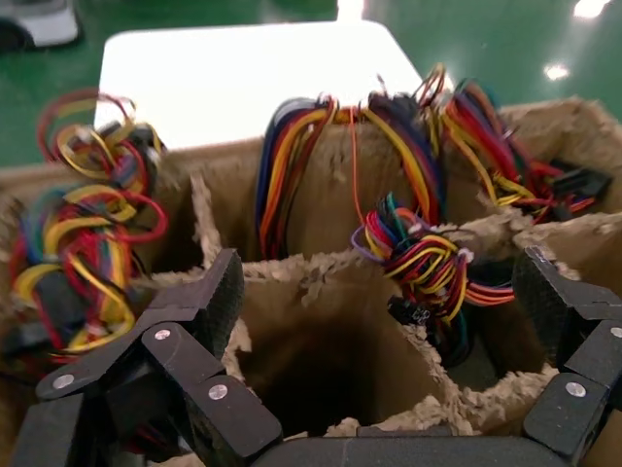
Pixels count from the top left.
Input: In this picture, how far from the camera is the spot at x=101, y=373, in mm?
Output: 92 millimeters
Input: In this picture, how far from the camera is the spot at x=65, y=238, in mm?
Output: 182 millimeters
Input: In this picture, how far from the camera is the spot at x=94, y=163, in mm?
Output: 229 millimeters
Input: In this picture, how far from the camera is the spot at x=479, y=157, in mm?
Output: 267 millimeters
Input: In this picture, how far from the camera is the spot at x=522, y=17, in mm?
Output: 2178 millimeters
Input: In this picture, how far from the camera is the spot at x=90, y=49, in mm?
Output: 1933 millimeters
